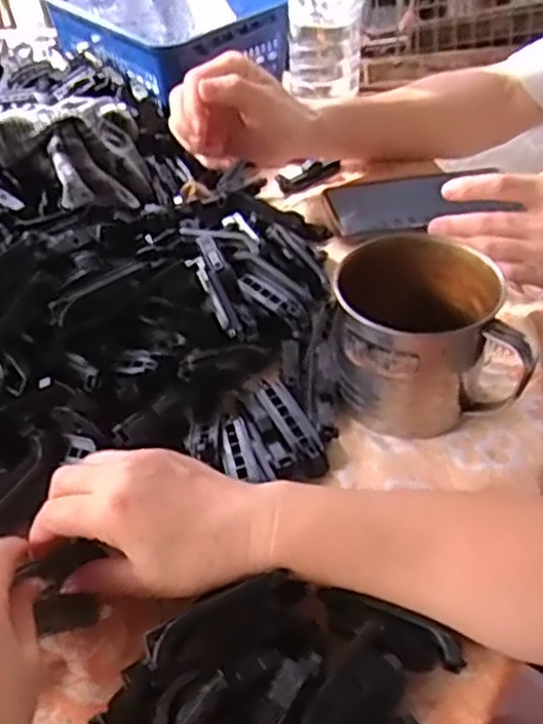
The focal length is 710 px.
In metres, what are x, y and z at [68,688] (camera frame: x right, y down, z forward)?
(-0.101, 0.163, 0.342)

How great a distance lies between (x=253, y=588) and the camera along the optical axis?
32.1 cm

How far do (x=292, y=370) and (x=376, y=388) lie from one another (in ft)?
0.22

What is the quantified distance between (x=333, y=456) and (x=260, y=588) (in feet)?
0.41

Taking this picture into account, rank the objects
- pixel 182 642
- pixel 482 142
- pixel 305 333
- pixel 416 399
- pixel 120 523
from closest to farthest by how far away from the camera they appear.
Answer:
pixel 182 642
pixel 120 523
pixel 416 399
pixel 305 333
pixel 482 142

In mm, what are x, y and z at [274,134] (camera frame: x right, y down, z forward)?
(2, -171, 550)

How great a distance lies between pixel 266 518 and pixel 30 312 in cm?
21.0

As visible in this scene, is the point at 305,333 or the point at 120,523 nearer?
the point at 120,523

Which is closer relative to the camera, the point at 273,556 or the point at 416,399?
the point at 273,556

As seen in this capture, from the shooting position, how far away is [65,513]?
34.6 centimetres

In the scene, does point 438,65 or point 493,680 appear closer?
point 493,680

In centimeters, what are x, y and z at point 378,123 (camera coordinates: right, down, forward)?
(9.0, -20.1, 62.0)

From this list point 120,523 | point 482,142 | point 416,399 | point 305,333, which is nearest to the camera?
point 120,523

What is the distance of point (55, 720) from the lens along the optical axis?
0.33m

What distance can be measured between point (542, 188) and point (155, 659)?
396 mm

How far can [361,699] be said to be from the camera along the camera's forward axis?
31.3cm

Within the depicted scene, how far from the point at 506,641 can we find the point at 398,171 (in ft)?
1.43

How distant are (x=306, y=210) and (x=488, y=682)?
1.290 ft

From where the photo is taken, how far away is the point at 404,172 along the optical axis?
0.65 m

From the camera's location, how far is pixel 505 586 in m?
0.33

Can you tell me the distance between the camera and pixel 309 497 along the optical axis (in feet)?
1.17

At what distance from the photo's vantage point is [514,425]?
445 millimetres

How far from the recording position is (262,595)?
12.75 inches
